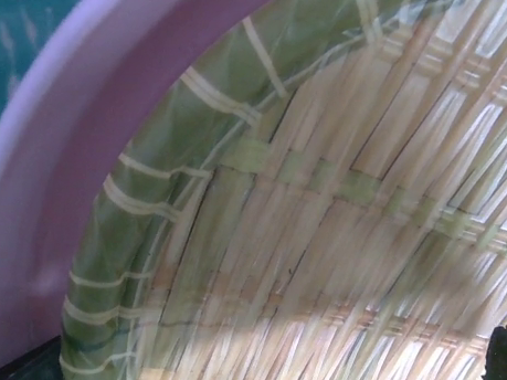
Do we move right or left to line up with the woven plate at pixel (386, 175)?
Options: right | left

right

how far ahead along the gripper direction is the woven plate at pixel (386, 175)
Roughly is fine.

7mm

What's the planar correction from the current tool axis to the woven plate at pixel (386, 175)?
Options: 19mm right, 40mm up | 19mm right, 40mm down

19mm right, 40mm up

